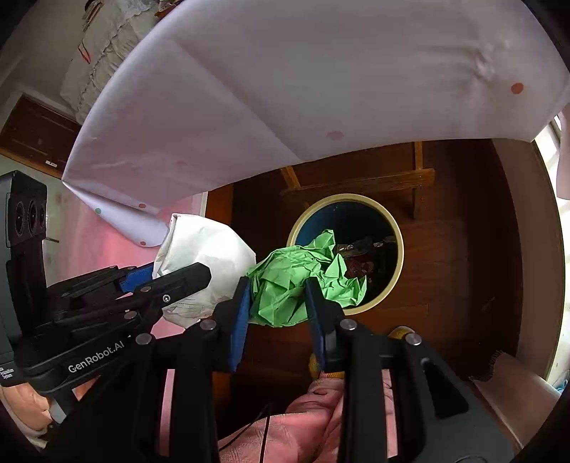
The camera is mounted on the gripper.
- More than 50 inches between the camera and the surface at (293, 192)? Return a boolean.
- false
- Does the surface at (432, 201) or the surface at (202, 142) sit farther from the camera? Tell me briefly.
- I'd go with the surface at (432, 201).
- I'd like the distance from the camera to the surface at (409, 206). Roughly is fine. Tell me briefly.
- It's 25 inches away.
- Judging by depth only, is the surface at (249, 119) nearer to the viewer than the surface at (269, 165)? Return a boolean.
- true
- In this picture, how far from the camera is the surface at (294, 382)? Roughly is fine. Tell me briefly.
- The surface at (294, 382) sits about 25 inches away.
